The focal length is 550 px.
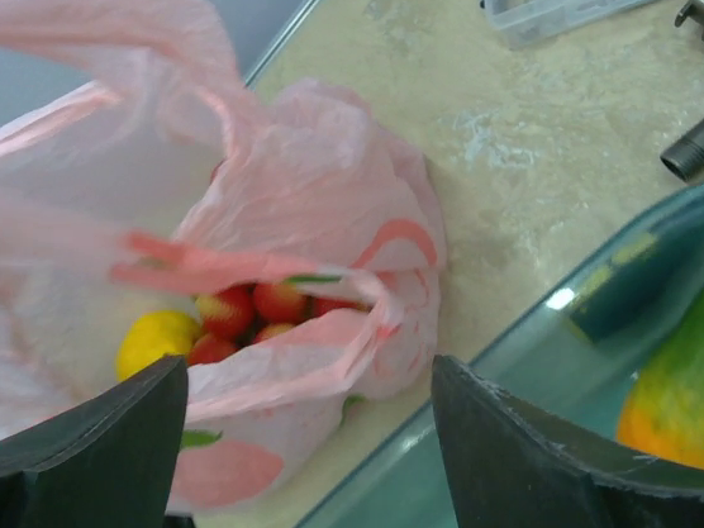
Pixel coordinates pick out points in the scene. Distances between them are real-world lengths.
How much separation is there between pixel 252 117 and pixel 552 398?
206 mm

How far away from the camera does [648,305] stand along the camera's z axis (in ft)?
0.874

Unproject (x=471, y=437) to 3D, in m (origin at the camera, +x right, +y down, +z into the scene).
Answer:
(0.023, 0.034, 0.110)

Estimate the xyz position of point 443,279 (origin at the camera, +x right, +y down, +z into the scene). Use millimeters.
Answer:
(59, 10, 363)

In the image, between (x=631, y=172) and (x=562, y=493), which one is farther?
(x=631, y=172)

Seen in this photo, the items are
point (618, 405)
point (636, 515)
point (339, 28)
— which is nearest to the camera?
point (636, 515)

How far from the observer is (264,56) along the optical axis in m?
0.552

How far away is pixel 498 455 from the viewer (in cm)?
9.5

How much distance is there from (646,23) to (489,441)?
326mm

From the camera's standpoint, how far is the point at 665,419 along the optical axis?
22.8 centimetres

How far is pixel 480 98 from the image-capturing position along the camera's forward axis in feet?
1.249

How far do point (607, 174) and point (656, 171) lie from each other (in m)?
0.025

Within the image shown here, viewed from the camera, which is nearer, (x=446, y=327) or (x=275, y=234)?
(x=275, y=234)

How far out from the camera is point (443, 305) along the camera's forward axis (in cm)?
35.8

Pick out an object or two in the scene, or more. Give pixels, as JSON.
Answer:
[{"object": "yellow fruit", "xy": [153, 337]}]

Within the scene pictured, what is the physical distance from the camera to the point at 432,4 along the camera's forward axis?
42.3cm

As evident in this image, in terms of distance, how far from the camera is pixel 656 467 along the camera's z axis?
0.234 ft

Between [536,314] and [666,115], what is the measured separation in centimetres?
15.6
